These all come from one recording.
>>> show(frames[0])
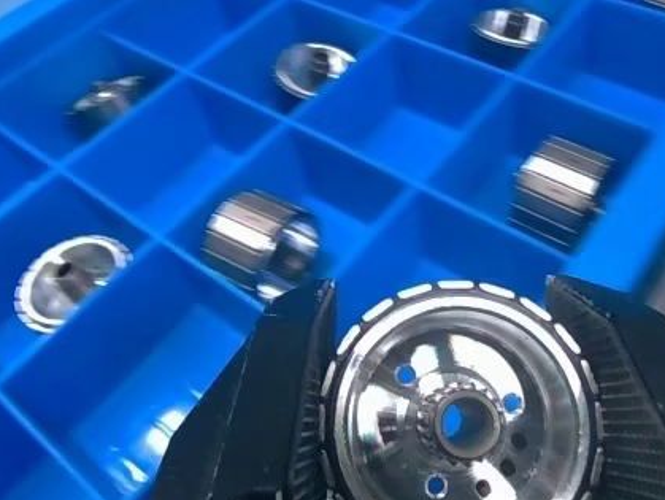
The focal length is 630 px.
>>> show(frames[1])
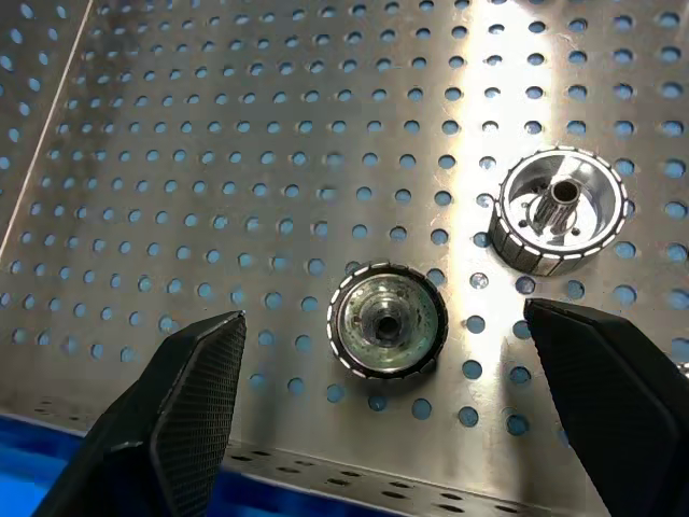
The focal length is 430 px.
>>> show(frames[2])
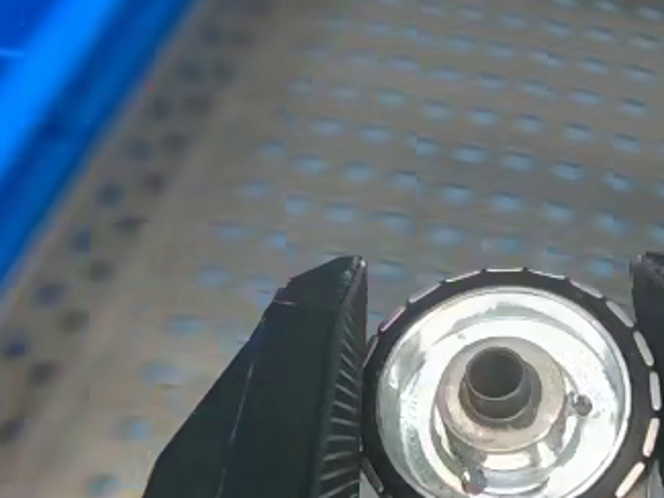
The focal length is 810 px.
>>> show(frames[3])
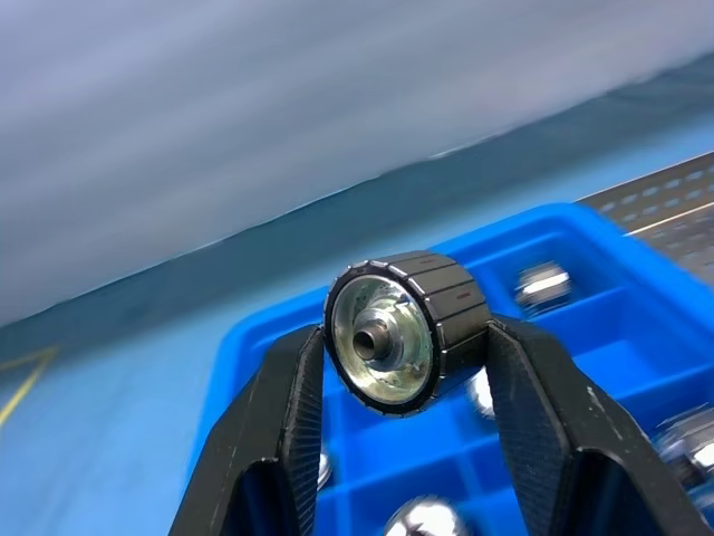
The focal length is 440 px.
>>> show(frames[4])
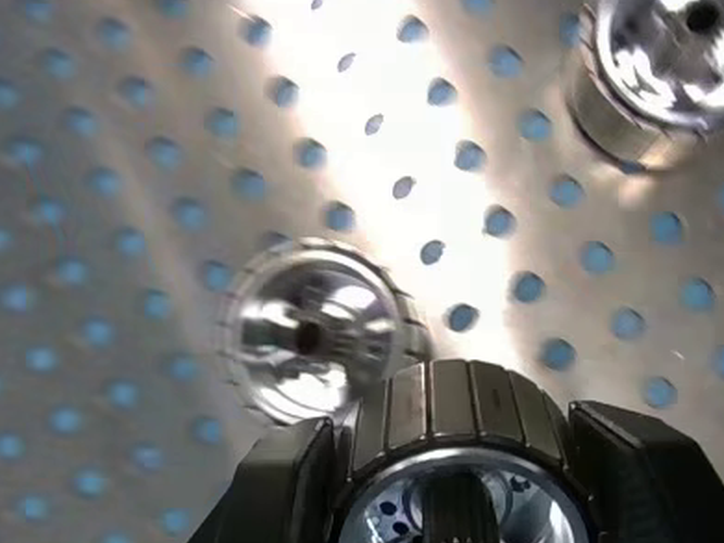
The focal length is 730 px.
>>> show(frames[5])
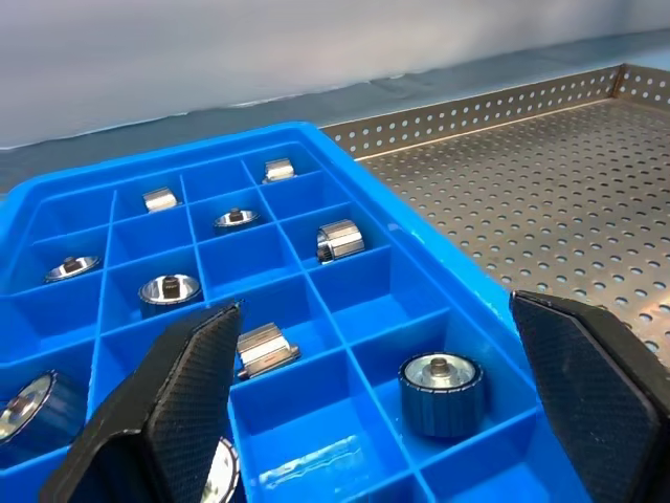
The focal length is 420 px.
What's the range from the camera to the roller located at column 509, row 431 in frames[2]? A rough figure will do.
roughly 8cm
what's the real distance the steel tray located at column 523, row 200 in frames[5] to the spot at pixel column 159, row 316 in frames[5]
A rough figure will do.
roughly 28cm
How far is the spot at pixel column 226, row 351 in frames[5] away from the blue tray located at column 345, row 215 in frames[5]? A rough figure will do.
roughly 18cm
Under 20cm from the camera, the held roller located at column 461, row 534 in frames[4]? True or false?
true
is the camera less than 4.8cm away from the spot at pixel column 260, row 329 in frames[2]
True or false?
false
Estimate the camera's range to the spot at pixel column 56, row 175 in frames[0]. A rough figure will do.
roughly 21cm
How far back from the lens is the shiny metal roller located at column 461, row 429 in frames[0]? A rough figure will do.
roughly 8cm
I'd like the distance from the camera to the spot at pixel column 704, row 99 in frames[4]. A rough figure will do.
roughly 16cm
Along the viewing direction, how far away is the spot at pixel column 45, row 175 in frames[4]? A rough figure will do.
roughly 19cm
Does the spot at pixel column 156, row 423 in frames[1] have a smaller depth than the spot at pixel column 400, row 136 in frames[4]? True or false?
true
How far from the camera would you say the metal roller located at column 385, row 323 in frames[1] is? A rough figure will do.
roughly 14cm
